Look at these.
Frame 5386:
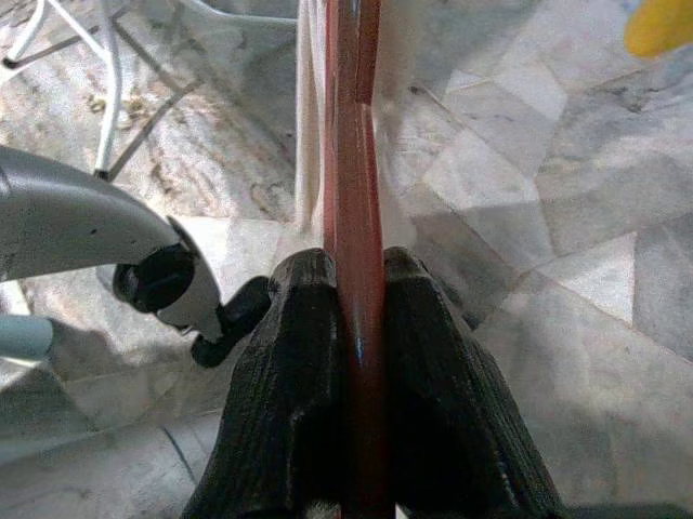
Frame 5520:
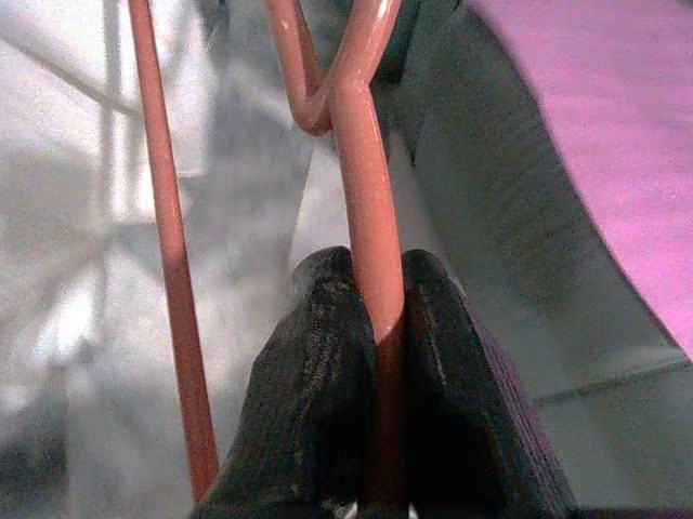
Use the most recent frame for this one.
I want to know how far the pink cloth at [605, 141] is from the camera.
19.0 in

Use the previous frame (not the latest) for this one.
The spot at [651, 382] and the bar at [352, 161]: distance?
31.5 in

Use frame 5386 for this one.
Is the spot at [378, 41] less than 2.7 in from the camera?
Nope

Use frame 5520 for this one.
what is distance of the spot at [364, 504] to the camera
2.6 in

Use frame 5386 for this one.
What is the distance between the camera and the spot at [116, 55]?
34.2 in

